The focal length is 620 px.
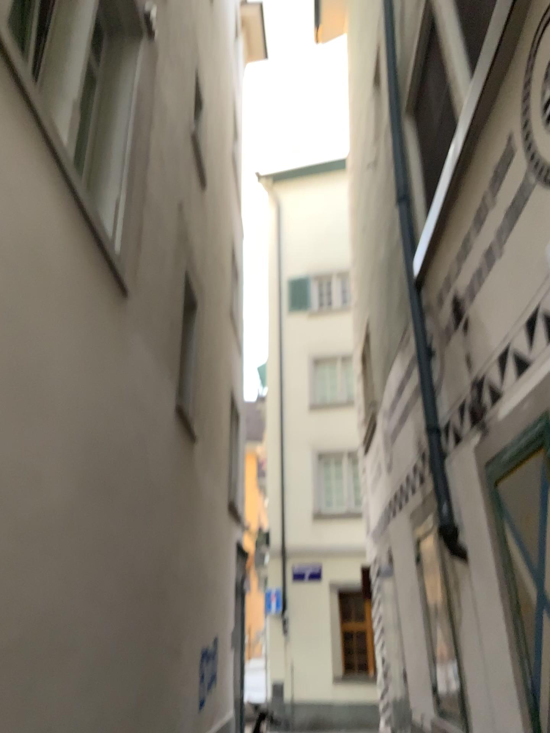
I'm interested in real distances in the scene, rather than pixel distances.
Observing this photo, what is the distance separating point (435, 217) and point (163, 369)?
232 cm

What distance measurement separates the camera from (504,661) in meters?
3.32

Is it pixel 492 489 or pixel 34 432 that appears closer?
pixel 34 432

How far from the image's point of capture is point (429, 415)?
14.6 ft

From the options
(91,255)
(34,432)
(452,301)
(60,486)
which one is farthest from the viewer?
(452,301)

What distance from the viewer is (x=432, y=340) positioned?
172 inches

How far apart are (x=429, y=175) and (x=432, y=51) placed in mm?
833

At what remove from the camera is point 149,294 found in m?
4.48

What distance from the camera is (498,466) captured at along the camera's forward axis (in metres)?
3.18

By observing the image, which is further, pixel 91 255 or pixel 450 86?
pixel 450 86

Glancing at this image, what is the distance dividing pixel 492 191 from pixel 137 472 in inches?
105

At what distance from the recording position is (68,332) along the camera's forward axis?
9.11 feet

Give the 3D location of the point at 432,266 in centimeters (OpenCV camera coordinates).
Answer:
(110, -69, 434)

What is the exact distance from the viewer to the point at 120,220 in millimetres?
3838

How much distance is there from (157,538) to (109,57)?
340 centimetres

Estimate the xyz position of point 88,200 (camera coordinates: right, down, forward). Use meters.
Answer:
(-1.04, -0.91, 3.44)

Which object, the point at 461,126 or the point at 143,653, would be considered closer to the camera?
the point at 461,126

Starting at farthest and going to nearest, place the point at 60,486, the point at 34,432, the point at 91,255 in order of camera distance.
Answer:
1. the point at 91,255
2. the point at 60,486
3. the point at 34,432

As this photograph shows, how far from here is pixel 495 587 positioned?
11.1 ft

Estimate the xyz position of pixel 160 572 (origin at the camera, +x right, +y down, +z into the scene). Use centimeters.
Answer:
(-85, 154, 457)

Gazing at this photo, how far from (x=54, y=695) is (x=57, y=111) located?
103 inches

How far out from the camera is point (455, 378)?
3.93 m

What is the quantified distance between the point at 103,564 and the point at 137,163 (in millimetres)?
2657
